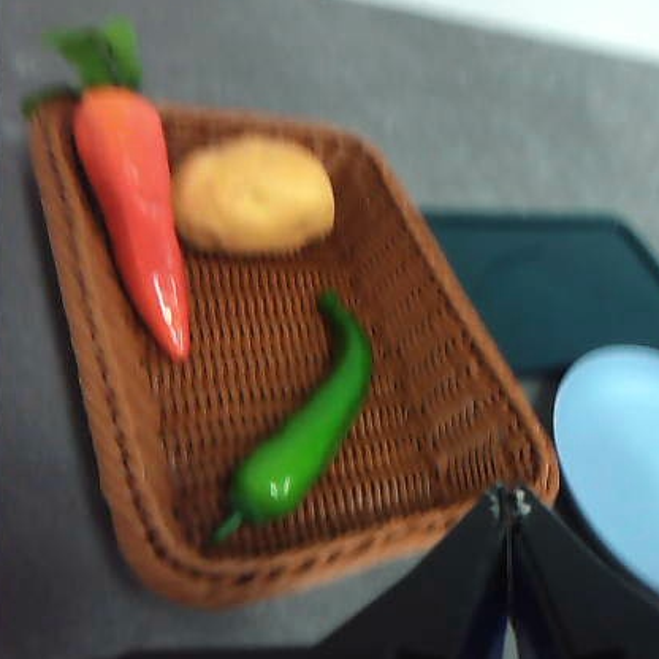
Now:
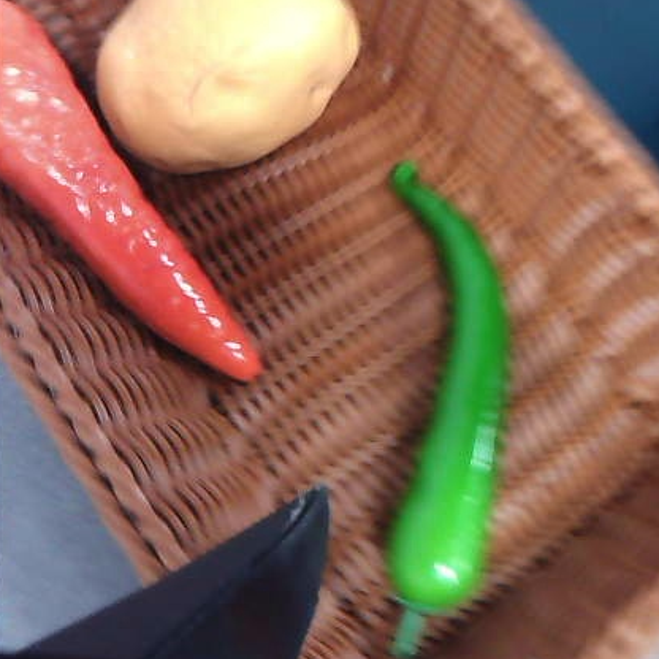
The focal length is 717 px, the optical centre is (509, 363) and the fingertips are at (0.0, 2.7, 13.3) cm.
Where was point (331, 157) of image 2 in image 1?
[287, 275]
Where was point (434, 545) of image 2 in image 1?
[276, 470]
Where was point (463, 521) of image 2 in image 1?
[300, 467]
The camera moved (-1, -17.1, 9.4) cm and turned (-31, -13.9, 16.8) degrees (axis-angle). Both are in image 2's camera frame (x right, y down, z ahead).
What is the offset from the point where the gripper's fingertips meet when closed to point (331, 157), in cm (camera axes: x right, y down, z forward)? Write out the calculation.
Match in image 1: (287, 275)
Lens distortion: small
With the camera's turn undone = (287, 275) rotated by (31, 13.9, -16.8) degrees = (360, -111)
Parallax in y = -111 - 157 = -268 px
Pixels from centre = -111 - 363 = -474 px
Depth = (focal length · move down - pixels from centre · move ahead) / parallax = (717 · (-17.1) - (-474) · 9.4) / (-268) = (-12260.7 - (-4455.6)) / (-268) = -7805.1 / (-268) = 29.1 cm
Right of the camera = (x - centre x) · depth / focal length = (331 - 509) · 29.1 / 717 = -7.2 cm
Down from the camera = (y - centre y) · depth / focal length = (157 - 363) · 29.1 / 717 = -8.4 cm
From the fingertips = (right, down, depth) - fingertips = (-7.2, -8.4, 29.1) - (0.0, 2.7, 13.3) = (-7.2, -11.1, 15.8) cm
Between the fingers? no
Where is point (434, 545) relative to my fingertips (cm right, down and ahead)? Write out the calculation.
Match in image 1: (276, 470)
Lens distortion: small
With the camera's turn undone = (276, 470) rotated by (31, 13.9, -16.8) degrees = (435, 114)
Parallax in y = 114 - 545 = -431 px
Pixels from centre = 114 - 363 = -249 px
Depth = (focal length · move down - pixels from centre · move ahead) / parallax = (717 · (-17.1) - (-249) · 9.4) / (-431) = (-12260.7 - (-2340.6)) / (-431) = -9920.1 / (-431) = 23.0 cm
Right of the camera = (x - centre x) · depth / focal length = (434 - 509) · 23.0 / 717 = -2.4 cm
Down from the camera = (y - centre y) · depth / focal length = (545 - 363) · 23.0 / 717 = 5.8 cm
From the fingertips = (right, down, depth) - fingertips = (-2.4, 5.8, 23.0) - (0.0, 2.7, 13.3) = (-2.4, 3.1, 9.7) cm
Between the fingers? no
